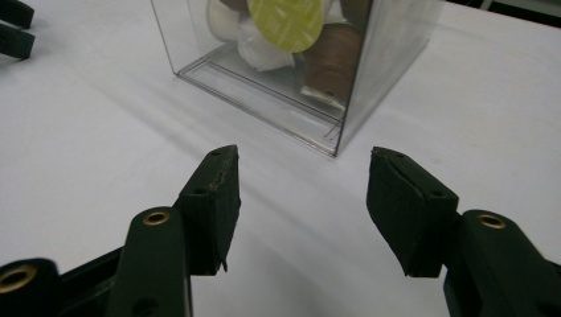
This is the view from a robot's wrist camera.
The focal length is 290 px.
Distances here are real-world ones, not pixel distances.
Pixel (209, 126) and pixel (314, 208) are 9.5 cm apart.
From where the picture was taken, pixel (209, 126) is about 20.3 cm away.
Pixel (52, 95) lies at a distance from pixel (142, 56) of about 7.9 cm.
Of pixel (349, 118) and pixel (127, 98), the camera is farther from pixel (127, 98).
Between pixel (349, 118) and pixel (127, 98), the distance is 17.0 cm.
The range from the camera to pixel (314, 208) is 16.2 cm.
